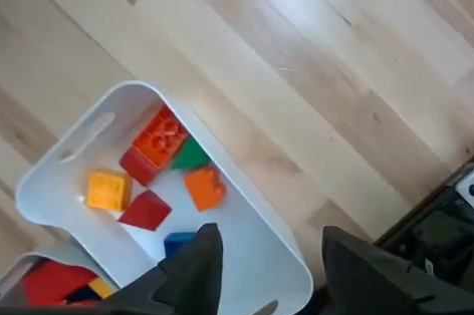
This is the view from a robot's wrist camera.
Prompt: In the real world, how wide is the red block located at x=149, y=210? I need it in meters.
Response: 0.031 meters

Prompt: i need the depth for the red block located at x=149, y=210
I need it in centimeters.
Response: 30.1 centimeters

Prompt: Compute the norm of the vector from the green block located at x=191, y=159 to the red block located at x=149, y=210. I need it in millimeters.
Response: 71 millimeters

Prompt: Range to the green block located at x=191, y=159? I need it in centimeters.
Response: 26.8 centimeters

